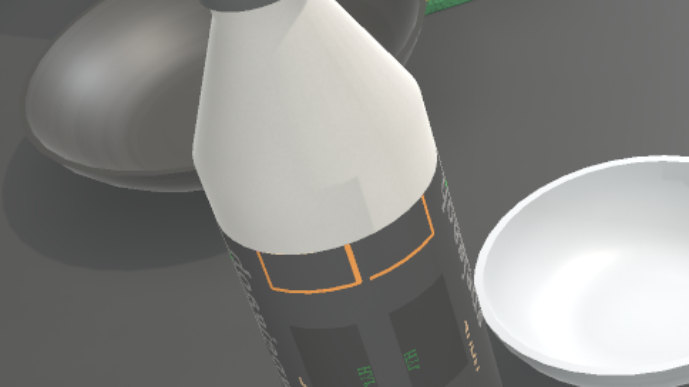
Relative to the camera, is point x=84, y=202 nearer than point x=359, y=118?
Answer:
No.
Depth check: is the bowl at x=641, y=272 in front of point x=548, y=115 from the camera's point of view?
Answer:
Yes.
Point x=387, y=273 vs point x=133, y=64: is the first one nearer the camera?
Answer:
Yes.
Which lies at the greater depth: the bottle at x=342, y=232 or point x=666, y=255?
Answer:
Point x=666, y=255.
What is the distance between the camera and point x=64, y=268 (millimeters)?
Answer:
588 mm.
